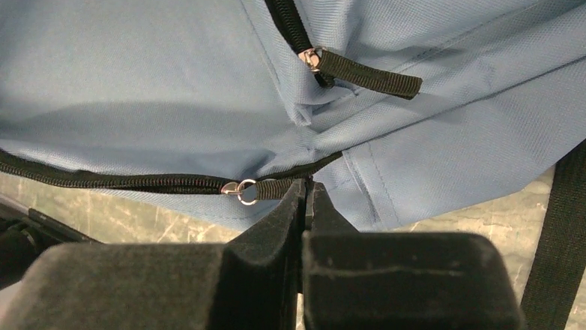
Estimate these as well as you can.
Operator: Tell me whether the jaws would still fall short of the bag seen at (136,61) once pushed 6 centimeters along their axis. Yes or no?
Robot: Yes
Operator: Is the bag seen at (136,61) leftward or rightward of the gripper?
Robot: Left
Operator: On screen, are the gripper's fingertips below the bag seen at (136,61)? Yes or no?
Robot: Yes
